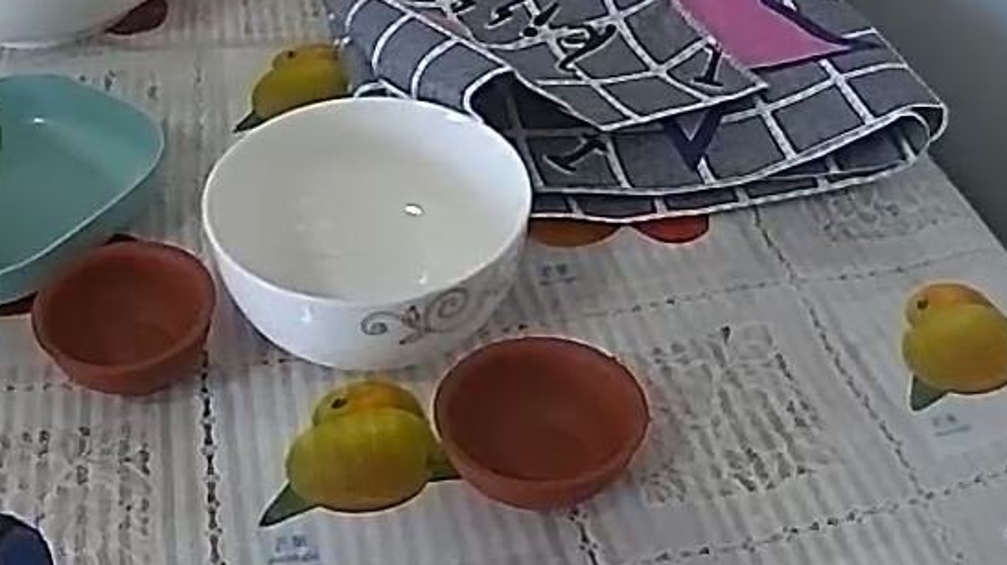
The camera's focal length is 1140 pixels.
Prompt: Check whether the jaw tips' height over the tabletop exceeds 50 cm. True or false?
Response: False

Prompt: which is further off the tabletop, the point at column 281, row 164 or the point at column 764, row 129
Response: point at column 281, row 164

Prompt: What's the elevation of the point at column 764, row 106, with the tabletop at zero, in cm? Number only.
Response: 3

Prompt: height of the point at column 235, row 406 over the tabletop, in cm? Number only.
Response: 0

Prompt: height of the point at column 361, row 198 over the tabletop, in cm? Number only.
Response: 3

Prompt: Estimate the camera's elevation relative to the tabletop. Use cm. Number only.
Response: 32

